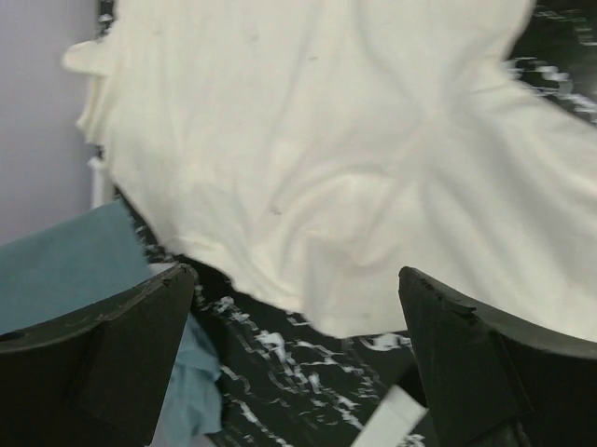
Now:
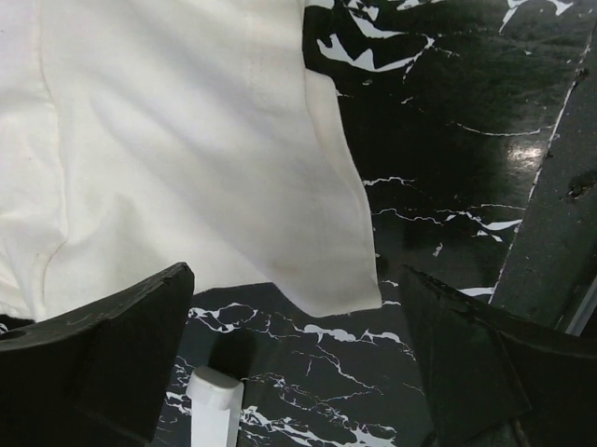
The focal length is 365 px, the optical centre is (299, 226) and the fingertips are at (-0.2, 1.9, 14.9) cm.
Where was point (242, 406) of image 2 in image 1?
[411, 431]
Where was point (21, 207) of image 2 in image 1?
[329, 230]
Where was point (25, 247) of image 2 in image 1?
[325, 257]
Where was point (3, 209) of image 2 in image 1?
[316, 228]
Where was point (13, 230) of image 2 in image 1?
[319, 244]
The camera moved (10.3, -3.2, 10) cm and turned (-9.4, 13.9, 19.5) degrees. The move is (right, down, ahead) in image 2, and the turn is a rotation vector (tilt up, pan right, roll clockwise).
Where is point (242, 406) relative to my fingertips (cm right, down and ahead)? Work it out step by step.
Match in image 1: (411, 431)
Lens distortion: small
Without the rotation = (411, 431) rotated by (9.4, -13.9, -19.5) degrees = (361, 322)
Disparity in x = 361 - 242 = 119 px
Pixels from centre = 361 - 299 = 62 px
Depth = (focal length × move right - pixels from centre × move ahead) / disparity = (365 × 10.3 - 62 × 10) / 119 = (3759.5 - 620) / 119 = 3139.5 / 119 = 26.4 cm
Right of the camera = (x - centre x) × depth / focal length = (242 - 299) × 26.4 / 365 = -4.1 cm
Down from the camera = (y - centre y) × depth / focal length = (406 - 226) × 26.4 / 365 = 13.0 cm
Offset = (right, down, depth) - fingertips = (-4.1, 13.0, 26.4) - (-0.2, 1.9, 14.9) = (-3.9, 11.1, 11.5) cm
Would closing now pinch that exact spot? no
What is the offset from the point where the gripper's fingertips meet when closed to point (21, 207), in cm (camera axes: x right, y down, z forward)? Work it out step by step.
Match in image 1: (329, 230)
Lens distortion: small
Without the rotation = (329, 230) rotated by (9.4, -13.9, -19.5) degrees = (230, 175)
Disparity in x = 230 - 21 = 209 px
Pixels from centre = 230 - 299 = -69 px
Depth = (focal length × move right - pixels from centre × move ahead) / disparity = (365 × 10.3 - (-69) × 10) / 209 = (3759.5 - (-690)) / 209 = 4449.5 / 209 = 21.3 cm
Right of the camera ≈ -16.5 cm
Down from the camera ≈ -1.2 cm
Offset = (right, down, depth) - fingertips = (-16.5, -1.2, 21.3) - (-0.2, 1.9, 14.9) = (-16.3, -3.1, 6.4) cm
Would closing now pinch that exact spot? no
